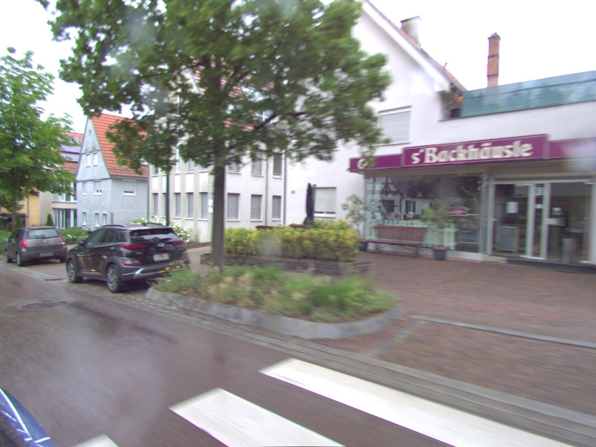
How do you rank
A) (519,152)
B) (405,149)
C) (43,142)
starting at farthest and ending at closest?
(43,142), (405,149), (519,152)

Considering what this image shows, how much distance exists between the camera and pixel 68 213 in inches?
1625

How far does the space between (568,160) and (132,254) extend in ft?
36.8

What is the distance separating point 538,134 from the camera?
9.25 m

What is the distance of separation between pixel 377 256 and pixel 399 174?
2860 millimetres

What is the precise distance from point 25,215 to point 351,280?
170 ft

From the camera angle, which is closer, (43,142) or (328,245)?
(328,245)

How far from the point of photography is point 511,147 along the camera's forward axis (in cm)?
967

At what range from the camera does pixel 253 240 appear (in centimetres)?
1216

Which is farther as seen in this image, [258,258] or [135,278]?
[258,258]

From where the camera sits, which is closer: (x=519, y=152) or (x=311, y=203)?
(x=519, y=152)

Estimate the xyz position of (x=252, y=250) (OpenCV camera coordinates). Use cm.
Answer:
(-152, 86, 1251)

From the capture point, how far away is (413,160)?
11.5m

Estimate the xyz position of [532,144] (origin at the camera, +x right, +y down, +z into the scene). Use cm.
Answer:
(601, -195, 934)

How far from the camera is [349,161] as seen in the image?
13096 millimetres

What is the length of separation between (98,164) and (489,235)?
30.7 meters

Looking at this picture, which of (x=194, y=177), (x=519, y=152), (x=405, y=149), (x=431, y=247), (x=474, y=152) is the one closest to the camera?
(x=519, y=152)

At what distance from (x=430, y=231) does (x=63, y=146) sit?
20163 millimetres

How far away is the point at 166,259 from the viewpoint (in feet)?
29.2

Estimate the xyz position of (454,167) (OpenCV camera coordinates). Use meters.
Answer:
(4.77, -1.67, 11.21)

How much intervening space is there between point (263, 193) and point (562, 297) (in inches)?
737

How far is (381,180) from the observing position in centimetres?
1443

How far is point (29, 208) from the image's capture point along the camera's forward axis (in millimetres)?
46941
